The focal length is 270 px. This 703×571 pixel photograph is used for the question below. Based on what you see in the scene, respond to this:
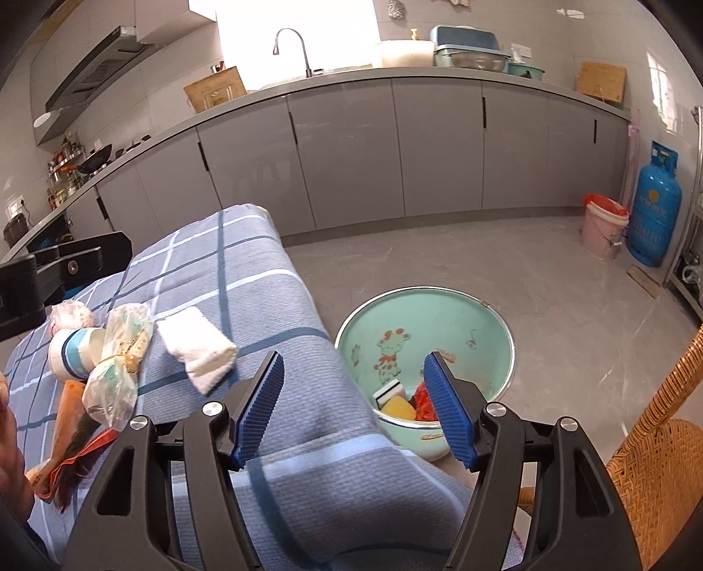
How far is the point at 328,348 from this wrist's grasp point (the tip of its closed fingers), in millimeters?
81

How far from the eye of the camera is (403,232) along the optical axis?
127.5 cm

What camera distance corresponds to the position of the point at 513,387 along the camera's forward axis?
60.5cm

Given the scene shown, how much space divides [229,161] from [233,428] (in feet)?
4.04

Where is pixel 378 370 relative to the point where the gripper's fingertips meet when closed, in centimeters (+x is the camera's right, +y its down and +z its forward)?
(4.4, 10.2, 31.2)

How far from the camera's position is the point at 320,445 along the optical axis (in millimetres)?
138

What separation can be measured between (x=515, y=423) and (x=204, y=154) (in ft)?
4.33

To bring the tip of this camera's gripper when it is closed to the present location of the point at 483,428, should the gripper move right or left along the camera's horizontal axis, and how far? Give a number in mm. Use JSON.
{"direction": "right", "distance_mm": 39}

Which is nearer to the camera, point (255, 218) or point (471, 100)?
point (255, 218)

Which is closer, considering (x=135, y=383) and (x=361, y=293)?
(x=135, y=383)

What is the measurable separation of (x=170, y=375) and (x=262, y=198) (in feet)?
3.59

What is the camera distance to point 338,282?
1.06m

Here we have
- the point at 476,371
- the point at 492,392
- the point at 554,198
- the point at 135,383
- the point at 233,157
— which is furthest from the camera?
the point at 554,198

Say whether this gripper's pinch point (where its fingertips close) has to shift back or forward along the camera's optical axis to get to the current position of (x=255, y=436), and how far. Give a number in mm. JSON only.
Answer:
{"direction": "back", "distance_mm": 52}

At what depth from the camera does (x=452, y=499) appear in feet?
0.40

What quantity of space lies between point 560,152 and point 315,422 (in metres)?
1.60

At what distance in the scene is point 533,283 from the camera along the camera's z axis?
2.907 feet

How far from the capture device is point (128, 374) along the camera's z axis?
0.582 ft

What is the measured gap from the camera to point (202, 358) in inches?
6.93

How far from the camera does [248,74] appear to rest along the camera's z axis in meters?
1.14

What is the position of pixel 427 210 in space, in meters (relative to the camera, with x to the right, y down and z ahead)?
(0.359, -0.371, 1.220)

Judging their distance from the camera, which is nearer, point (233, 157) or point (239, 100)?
point (239, 100)

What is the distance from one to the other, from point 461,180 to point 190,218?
1.33m

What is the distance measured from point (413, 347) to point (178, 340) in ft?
1.18

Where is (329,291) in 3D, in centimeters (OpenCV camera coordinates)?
(-8.7, 1.2, 103.6)

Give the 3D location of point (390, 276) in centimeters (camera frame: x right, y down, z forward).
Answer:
(14.9, -4.4, 104.1)

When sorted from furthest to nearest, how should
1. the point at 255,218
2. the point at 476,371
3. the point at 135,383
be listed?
the point at 255,218
the point at 476,371
the point at 135,383
